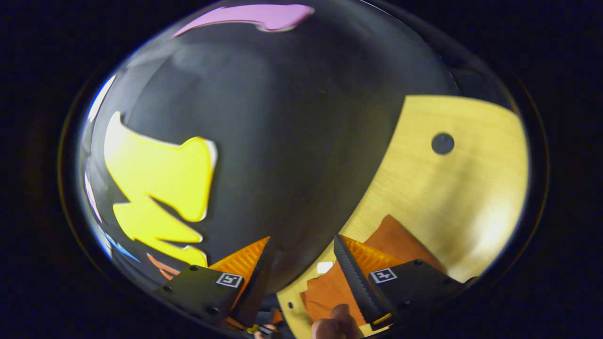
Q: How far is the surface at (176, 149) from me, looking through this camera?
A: 7.6 inches from the camera.
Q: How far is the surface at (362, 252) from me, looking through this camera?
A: 3.7 inches from the camera.
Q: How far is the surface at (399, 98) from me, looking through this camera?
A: 12.2 inches from the camera.
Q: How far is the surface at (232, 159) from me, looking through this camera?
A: 9.3 inches from the camera.
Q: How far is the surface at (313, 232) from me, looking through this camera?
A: 15.5 inches from the camera.
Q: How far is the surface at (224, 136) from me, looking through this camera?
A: 8.6 inches from the camera.
